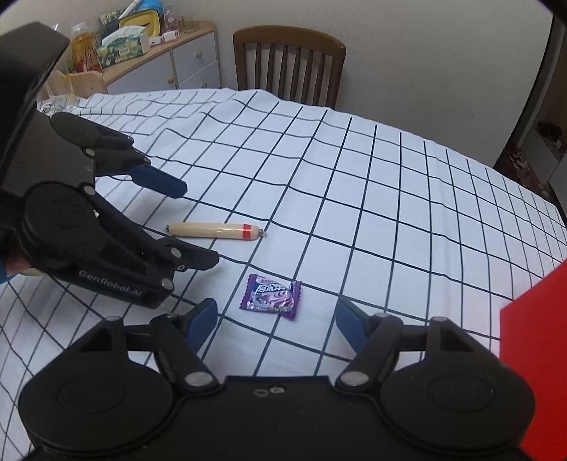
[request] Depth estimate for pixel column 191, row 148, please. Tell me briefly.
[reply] In this image, the depth of pixel column 191, row 148 is roughly 30.8 cm.
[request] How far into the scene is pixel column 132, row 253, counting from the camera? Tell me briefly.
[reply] The range from the camera to pixel column 132, row 253 is 11.7 cm.
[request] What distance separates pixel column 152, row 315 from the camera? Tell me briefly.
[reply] The camera is separated from pixel column 152, row 315 by 18.8 cm.
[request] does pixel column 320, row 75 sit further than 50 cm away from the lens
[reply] yes
